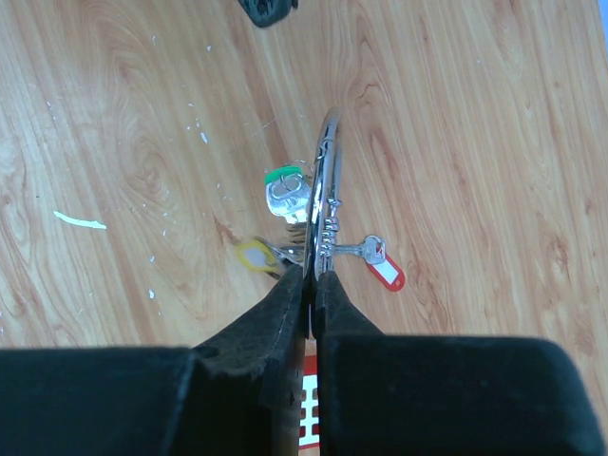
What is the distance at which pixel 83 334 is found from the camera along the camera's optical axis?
0.977ft

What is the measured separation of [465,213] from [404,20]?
7.73 inches

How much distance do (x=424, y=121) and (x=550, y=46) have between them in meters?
0.198

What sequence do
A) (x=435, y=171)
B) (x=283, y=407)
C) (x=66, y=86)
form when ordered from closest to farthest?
(x=283, y=407) → (x=66, y=86) → (x=435, y=171)

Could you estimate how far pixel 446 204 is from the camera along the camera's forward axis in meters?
0.396

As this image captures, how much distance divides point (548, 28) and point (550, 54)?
1.11 inches

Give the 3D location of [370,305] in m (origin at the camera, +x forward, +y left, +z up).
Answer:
(0.371, -0.061, -0.071)

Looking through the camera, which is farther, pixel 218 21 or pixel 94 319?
pixel 218 21

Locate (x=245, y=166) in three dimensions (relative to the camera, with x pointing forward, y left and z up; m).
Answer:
(0.332, 0.046, 0.050)

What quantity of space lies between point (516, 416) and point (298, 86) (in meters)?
0.344

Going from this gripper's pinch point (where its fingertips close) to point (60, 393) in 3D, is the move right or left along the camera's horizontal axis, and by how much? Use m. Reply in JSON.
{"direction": "left", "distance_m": 0.022}

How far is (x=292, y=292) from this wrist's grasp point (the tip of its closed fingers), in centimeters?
3.4

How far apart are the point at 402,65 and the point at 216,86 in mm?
175

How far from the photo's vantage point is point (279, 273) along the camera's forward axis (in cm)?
34.3

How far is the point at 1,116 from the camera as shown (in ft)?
0.919

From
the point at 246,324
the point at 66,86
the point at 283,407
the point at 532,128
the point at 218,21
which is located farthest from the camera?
the point at 532,128

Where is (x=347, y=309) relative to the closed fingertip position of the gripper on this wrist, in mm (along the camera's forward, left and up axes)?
(-48, -8, -3)

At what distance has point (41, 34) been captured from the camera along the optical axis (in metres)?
0.286

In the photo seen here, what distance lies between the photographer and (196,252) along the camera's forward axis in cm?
32.1

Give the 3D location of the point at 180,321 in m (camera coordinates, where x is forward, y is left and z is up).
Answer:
(0.319, 0.094, -0.072)

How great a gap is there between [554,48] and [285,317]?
50.1 cm

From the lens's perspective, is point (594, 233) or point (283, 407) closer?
point (283, 407)

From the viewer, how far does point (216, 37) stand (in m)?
0.323

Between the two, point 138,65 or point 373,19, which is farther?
point 373,19

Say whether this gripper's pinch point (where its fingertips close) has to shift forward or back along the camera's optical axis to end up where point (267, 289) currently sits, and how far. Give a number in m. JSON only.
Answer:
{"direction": "forward", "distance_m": 0.191}

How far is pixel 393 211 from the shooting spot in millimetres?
377

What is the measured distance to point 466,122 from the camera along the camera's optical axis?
0.403 m
